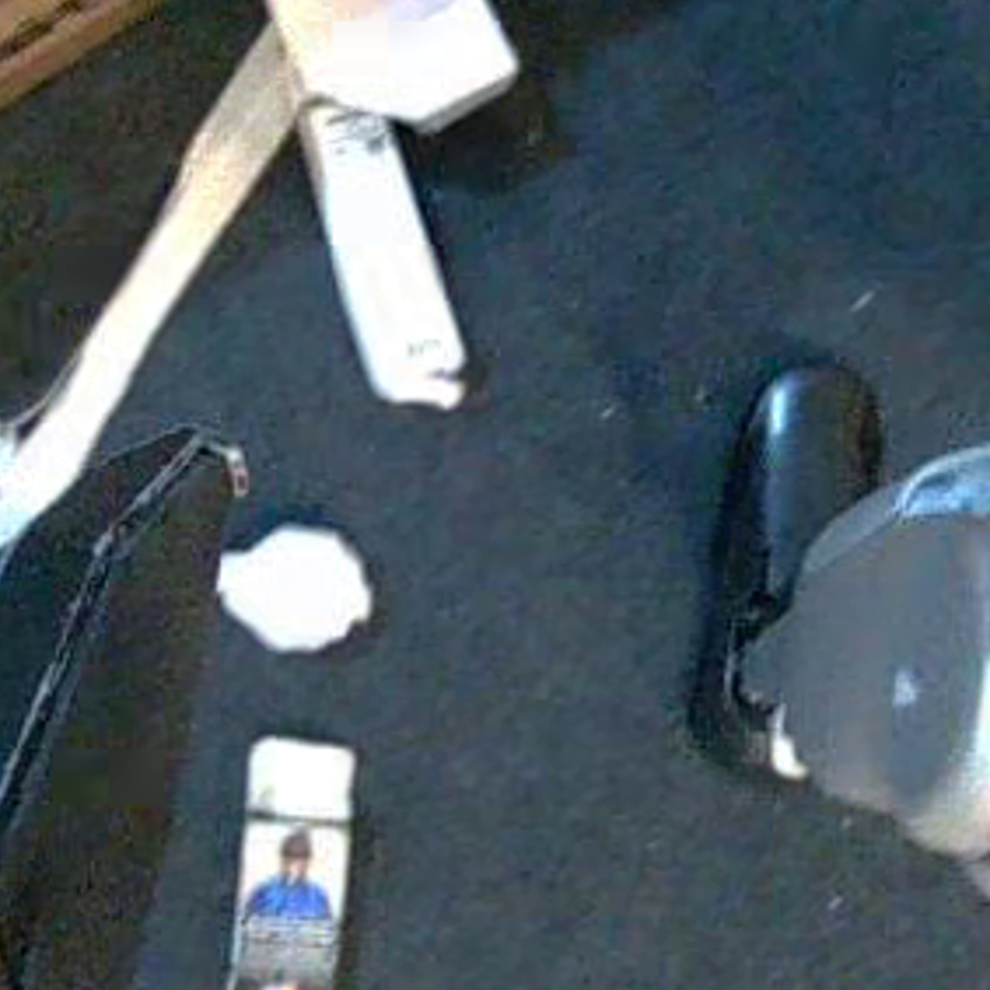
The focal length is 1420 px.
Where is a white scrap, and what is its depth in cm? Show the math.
Location: (295, 589)
Edge pixels: (238, 618), (358, 562)
Apparent size = √((358 - 238)² + (618 - 562)²) = 132 px
Actual size ≈ 5.9 cm
Distance = focal length · actual size / apparent size = 1420 · 5.9 / 132 = 63.5 cm
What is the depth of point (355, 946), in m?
0.67
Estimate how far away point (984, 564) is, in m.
0.31
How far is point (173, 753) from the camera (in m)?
0.10
